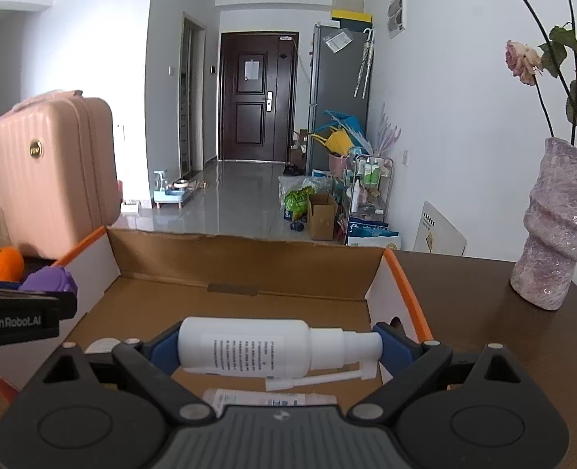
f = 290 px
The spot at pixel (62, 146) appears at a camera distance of 0.3 metres.
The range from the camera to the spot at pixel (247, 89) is 4.1 metres.
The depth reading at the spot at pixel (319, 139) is 2.6 metres.
